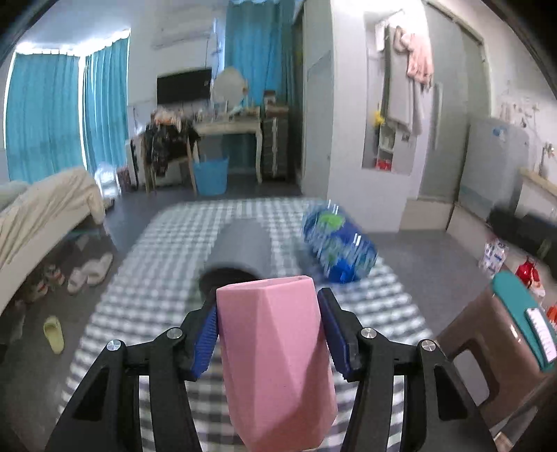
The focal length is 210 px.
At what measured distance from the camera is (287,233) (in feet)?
1.170

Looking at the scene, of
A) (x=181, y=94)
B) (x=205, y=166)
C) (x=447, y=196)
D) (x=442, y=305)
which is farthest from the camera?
(x=181, y=94)

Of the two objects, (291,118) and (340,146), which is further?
(291,118)

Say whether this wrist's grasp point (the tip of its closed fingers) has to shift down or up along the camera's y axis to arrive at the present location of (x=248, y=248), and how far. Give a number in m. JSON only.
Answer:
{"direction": "up", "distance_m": 0.025}

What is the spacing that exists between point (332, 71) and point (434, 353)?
1282 millimetres

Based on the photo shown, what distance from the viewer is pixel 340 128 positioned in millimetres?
1014

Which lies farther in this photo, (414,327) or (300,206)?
(300,206)

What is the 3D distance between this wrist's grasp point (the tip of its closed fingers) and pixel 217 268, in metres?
0.076

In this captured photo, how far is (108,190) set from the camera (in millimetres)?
2014

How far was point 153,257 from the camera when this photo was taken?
29.7 centimetres

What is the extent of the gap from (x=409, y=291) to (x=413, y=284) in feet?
0.215

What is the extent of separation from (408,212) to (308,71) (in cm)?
141.8

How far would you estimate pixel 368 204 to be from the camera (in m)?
1.265

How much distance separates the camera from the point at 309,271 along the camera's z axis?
0.273 metres

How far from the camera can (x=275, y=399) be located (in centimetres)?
7.3

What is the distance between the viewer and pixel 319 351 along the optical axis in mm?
87

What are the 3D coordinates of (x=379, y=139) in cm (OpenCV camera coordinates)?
(65.7, -59.2, 107.0)

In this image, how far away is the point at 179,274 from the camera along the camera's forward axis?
0.877 ft

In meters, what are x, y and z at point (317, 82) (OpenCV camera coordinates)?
(0.337, -1.113, 1.202)

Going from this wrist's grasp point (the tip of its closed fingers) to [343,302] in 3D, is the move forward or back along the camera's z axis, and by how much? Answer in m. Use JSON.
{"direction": "forward", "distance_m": 0.094}

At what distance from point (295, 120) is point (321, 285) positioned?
234.8 centimetres

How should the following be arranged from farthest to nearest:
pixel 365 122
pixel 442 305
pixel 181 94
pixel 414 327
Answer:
pixel 181 94 > pixel 365 122 > pixel 442 305 > pixel 414 327

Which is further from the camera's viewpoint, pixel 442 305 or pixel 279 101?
pixel 279 101

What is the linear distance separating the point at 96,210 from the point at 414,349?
1721mm

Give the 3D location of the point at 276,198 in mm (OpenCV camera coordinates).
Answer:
(56, -358, 1895)

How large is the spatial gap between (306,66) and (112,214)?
2.313m

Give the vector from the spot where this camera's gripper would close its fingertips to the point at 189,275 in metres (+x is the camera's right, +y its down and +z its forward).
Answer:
(-0.106, 0.014, 0.136)
